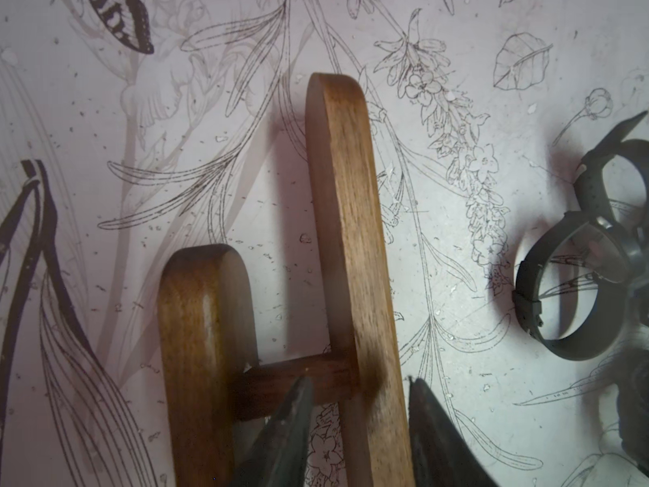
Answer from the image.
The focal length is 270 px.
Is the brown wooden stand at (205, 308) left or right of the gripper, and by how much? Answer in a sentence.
The side-to-side move that centers the gripper on the brown wooden stand is 59mm left.
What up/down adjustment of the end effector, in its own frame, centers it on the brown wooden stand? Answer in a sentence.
To line the gripper up with the brown wooden stand in its own frame, it must move 19mm up.
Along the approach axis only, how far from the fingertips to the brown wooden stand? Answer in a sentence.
Projected onto the approach axis, the distance from the fingertips to the brown wooden stand comes to 19mm.
